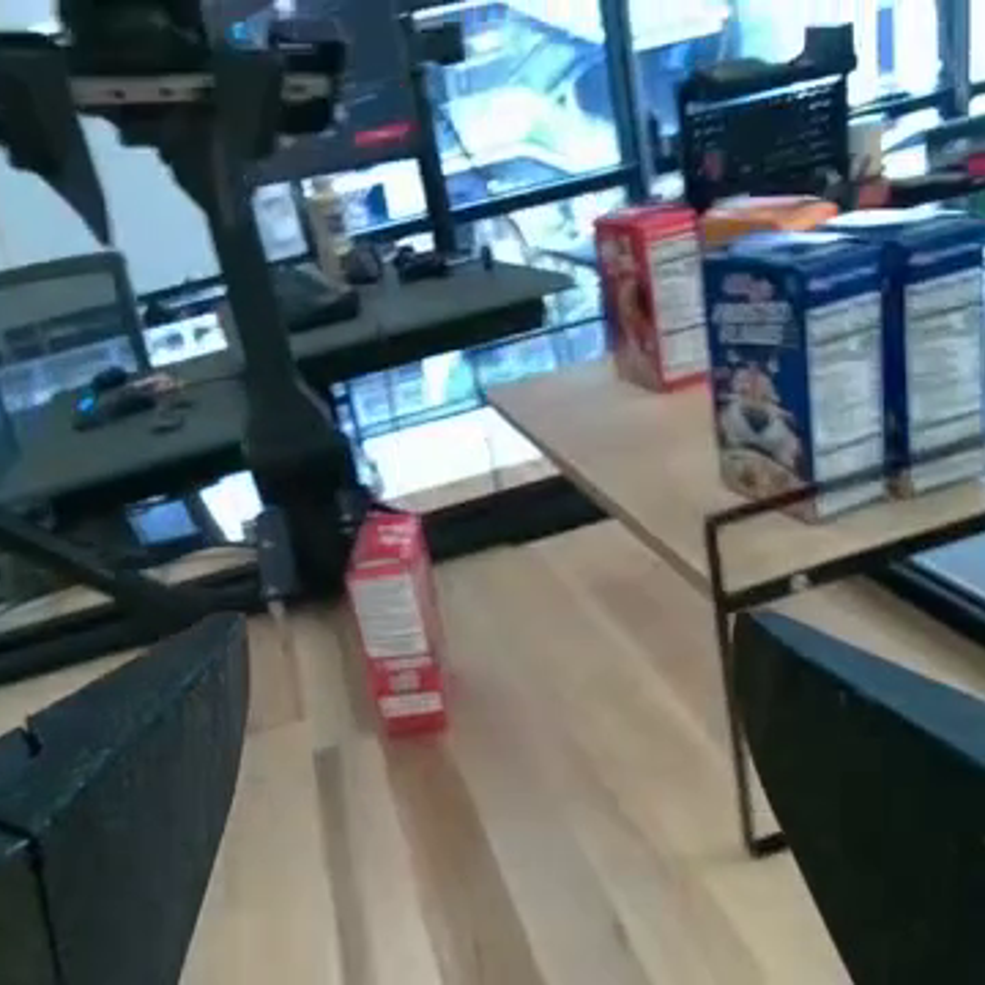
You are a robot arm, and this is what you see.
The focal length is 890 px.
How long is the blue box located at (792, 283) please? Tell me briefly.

It's about 11.2 cm long.

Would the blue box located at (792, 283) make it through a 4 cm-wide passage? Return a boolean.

false

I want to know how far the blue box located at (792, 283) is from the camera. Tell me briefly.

Roughly 37.6 cm from the viewpoint.

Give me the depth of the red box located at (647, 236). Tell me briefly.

It's roughly 59.5 cm from the lens.

